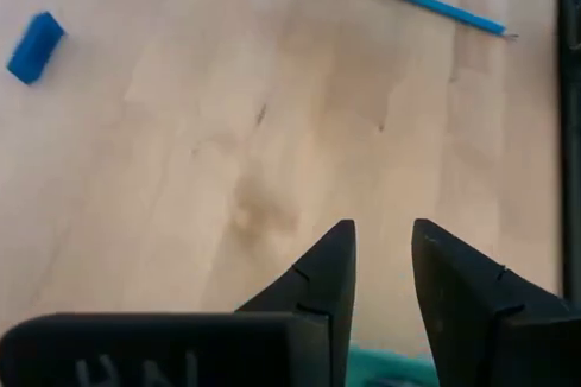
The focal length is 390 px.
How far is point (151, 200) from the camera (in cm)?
24.8
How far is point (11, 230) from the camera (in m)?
0.230
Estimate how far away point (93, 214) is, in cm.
24.0
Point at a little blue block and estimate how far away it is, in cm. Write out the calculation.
Location: (44, 32)
Edges: (19, 77), (53, 17)
Apparent size = sqrt((53 - 19)^2 + (77 - 17)^2) = 69 px
True size ≈ 4.9 cm
Distance = focal length * true size / apparent size = 390 * 4.9 / 69 = 27.7 cm
